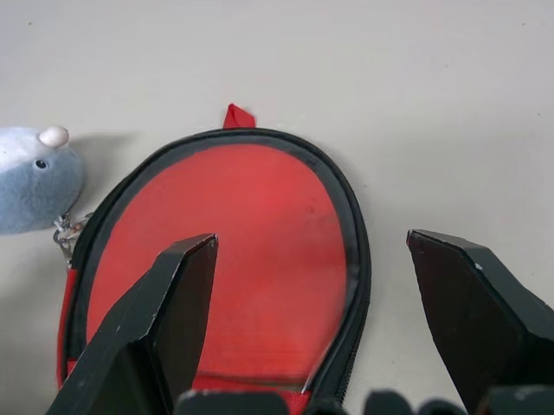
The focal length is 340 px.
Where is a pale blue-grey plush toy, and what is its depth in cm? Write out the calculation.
Location: (41, 170)
Edge pixels: (41, 131), (41, 227)
Span in pixels = 227 − 131 = 96 px
Actual span ≈ 6.2 cm
Distance = focal length × actual span / span in pixels = 340 × 6.2 / 96 = 22.0 cm
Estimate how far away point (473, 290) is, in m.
0.071
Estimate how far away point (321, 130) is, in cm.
23.3
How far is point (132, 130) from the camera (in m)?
0.268
